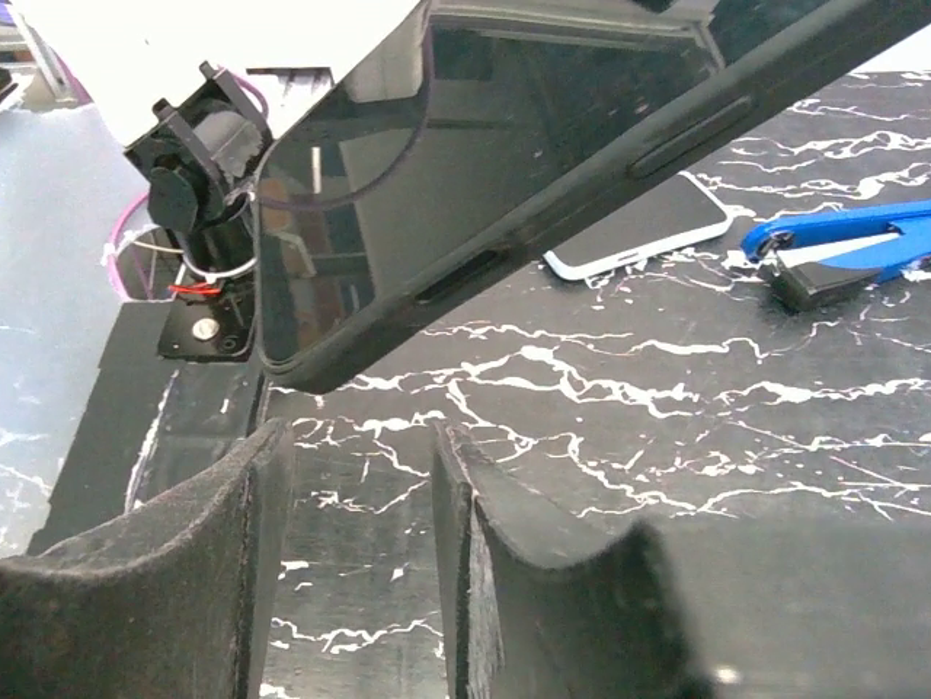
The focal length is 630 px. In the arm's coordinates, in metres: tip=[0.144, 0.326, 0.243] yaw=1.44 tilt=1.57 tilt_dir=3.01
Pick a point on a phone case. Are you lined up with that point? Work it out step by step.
Phone case: at (838, 37)
Where the gripper would land, going straight down: (359, 430)
Offset right in the picture ≈ 0.070 m
Offset up in the picture ≈ -0.002 m
Picture right, in the arm's axes = (cos(yaw), sin(yaw)) = (cos(1.44), sin(1.44)) = (0.130, 0.991)
Picture up, in the arm's axes = (-sin(yaw), cos(yaw)) = (-0.991, 0.130)
Move = offset right × picture right + offset up × picture up = 0.070 × (0.130, 0.991) + (-0.002) × (-0.991, 0.130) = (0.011, 0.069) m
Target = tip + move = (0.144, 0.326) + (0.011, 0.069) = (0.155, 0.395) m
Distance to move = √(0.011² + 0.069²) = 0.070 m
Lined up (within 0.02 m)? 0.070 ≥ 0.02, so no
